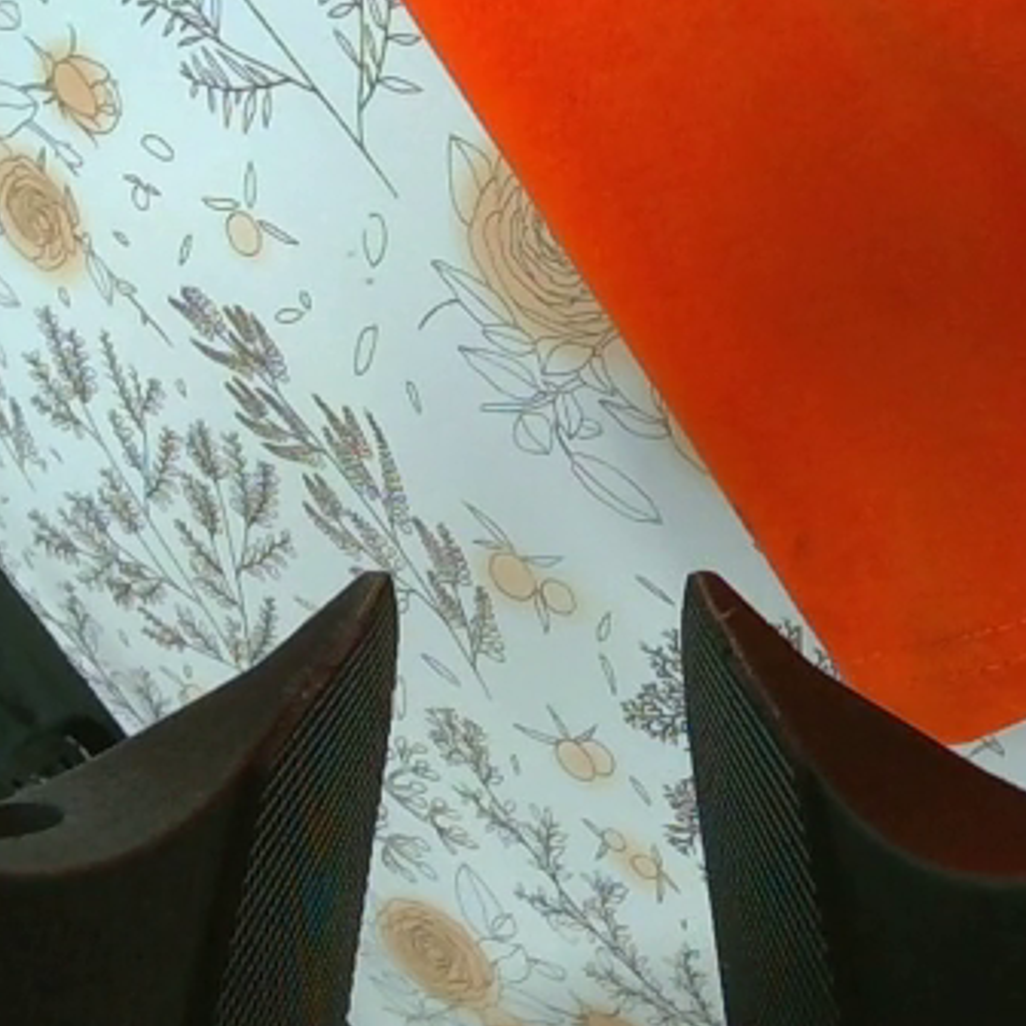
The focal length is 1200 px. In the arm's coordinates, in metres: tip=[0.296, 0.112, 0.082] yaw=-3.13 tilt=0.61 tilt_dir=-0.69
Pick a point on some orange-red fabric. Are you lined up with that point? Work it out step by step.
Orange-red fabric: at (1006, 87)
Where the gripper would land if lowered vertically: (730, 393)
Gap right in the image ≈ 0.037 m
Gap up in the image ≈ 0.055 m
Image right, in the arm's axes = (cos(yaw), sin(yaw)) = (cos(-3.13), sin(-3.13)) = (-1.000, -0.012)
Image up, in the arm's axes = (-sin(yaw), cos(yaw)) = (0.012, -1.000)
Move = gap right × image right + gap up × image up = 0.037 × (-1.000, -0.012) + 0.055 × (0.012, -1.000) = (-0.036, -0.055) m
Goal = tip + move = (0.296, 0.112) + (-0.036, -0.055) = (0.260, 0.057) m
Length of the move = √((-0.036)² + (-0.055)²) = 0.066 m
Lined up (within 0.02 m)? 0.066 ≥ 0.02, so no
